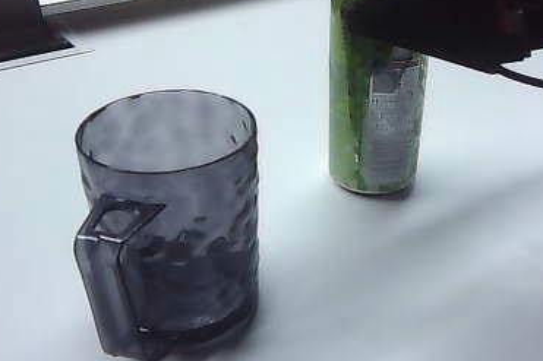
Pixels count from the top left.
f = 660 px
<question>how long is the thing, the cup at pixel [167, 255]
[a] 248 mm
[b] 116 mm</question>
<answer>b</answer>
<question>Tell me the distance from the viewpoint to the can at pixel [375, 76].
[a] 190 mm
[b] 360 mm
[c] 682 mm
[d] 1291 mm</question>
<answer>b</answer>
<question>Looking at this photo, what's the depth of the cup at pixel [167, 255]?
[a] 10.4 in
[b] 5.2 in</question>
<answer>a</answer>
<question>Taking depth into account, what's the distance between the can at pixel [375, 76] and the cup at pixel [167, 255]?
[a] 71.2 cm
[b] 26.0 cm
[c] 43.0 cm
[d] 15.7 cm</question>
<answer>d</answer>
